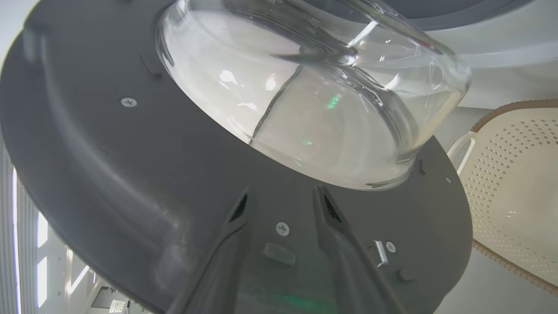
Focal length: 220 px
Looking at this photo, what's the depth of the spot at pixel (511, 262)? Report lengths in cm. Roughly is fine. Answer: 28 cm
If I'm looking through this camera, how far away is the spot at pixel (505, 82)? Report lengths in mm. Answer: 286 mm
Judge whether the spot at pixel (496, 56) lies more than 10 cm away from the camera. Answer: yep
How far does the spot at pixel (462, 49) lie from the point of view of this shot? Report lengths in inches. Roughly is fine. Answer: 11 in
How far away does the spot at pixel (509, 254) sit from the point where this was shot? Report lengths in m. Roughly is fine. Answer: 0.30 m
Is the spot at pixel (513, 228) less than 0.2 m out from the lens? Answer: nope
